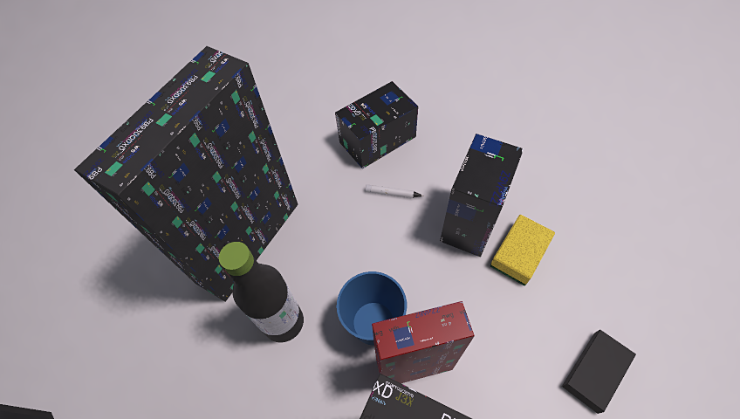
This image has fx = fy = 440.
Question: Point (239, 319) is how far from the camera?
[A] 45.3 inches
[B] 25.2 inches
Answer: B

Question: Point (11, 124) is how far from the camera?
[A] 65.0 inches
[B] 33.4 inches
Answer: B

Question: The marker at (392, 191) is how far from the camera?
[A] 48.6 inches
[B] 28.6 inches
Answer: B

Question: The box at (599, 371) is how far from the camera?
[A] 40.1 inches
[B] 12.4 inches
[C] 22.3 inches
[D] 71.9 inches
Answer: C

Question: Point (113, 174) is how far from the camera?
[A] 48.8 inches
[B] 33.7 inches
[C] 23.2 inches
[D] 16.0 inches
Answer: D

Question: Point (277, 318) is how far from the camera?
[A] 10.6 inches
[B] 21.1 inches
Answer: B

